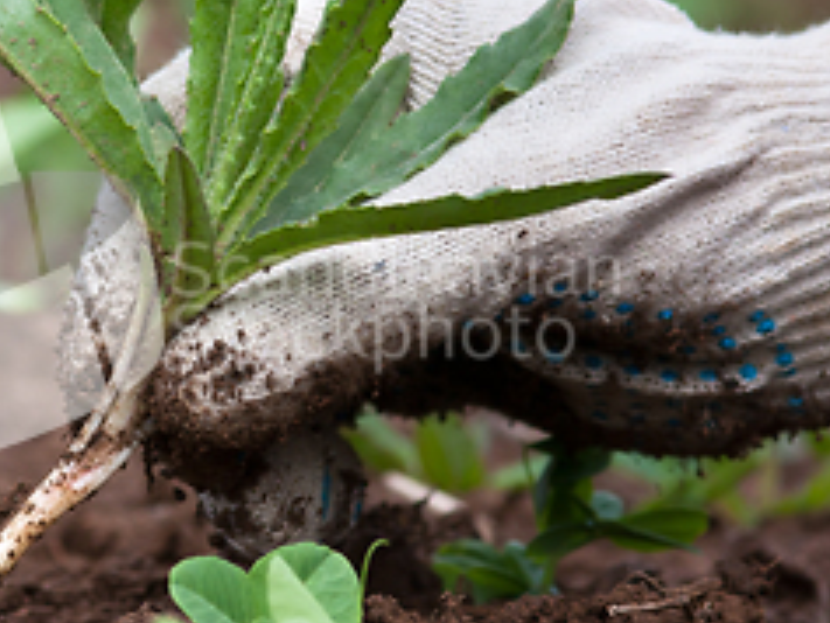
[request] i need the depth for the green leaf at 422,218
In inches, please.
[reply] 18 in
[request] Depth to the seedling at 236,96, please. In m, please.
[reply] 0.48 m
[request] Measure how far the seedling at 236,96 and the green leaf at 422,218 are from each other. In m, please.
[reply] 0.06 m
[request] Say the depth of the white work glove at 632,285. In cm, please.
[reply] 49 cm
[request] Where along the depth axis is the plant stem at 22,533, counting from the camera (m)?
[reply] 0.47 m
